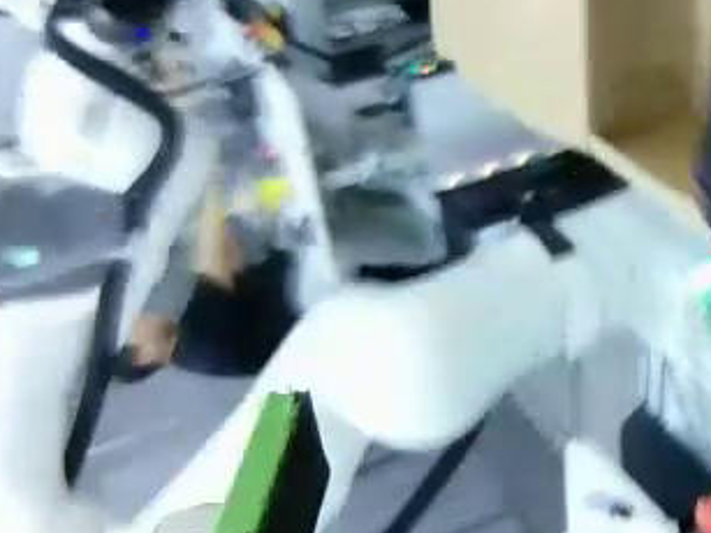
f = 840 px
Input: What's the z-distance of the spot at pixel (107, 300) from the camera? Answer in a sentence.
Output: The distance from the camera to the spot at pixel (107, 300) is 71.2 cm.
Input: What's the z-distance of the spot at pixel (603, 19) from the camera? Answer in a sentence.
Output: The distance from the camera to the spot at pixel (603, 19) is 43.7 cm.
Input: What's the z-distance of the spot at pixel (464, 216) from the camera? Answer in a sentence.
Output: The distance from the camera to the spot at pixel (464, 216) is 225.0 cm.
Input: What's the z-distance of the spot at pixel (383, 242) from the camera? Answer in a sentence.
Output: The distance from the camera to the spot at pixel (383, 242) is 287.5 cm.
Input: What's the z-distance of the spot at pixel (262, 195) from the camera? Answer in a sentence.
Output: The distance from the camera to the spot at pixel (262, 195) is 256.3 cm.
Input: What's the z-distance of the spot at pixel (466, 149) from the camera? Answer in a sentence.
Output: The distance from the camera to the spot at pixel (466, 149) is 245.7 cm.
